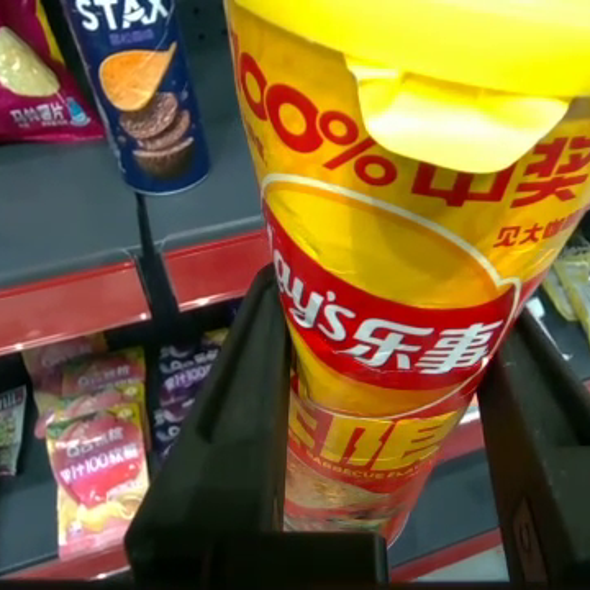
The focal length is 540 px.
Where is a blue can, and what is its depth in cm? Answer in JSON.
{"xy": [127, 30], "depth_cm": 30.2}
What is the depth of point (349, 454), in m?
0.107
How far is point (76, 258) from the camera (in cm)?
33.5
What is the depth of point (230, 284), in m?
0.357
